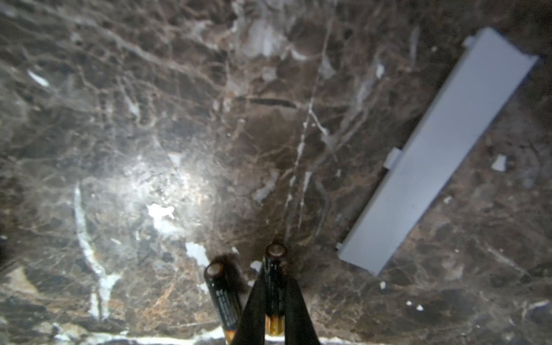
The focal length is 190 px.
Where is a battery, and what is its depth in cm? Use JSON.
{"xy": [225, 297], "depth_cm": 8.9}
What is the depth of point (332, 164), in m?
0.08
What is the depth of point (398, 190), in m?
0.08
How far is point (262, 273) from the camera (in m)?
0.09
